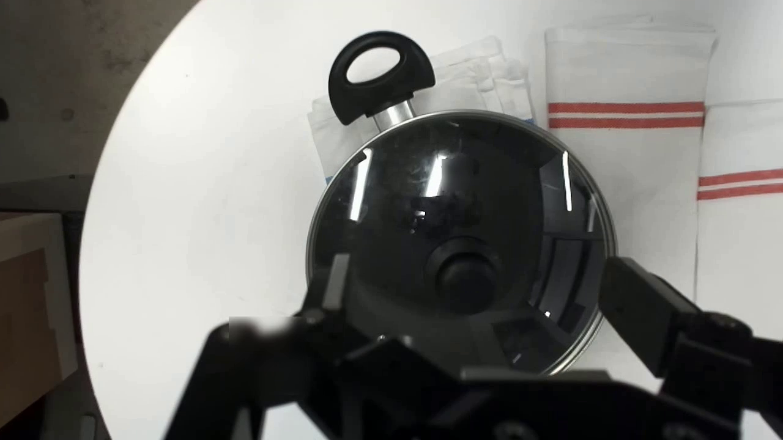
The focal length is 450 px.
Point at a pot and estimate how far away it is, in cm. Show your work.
Location: (463, 211)
Opposite edges: (348, 160), (597, 328)
Size in pixels = √((597 - 348)² + (328 - 160)²) = 300 px
True size ≈ 23.6 cm
Depth = focal length × true size / size in pixels = 450 × 23.6 / 300 = 35.4 cm
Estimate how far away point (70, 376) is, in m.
0.852
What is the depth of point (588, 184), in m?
0.342
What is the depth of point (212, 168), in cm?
47.7
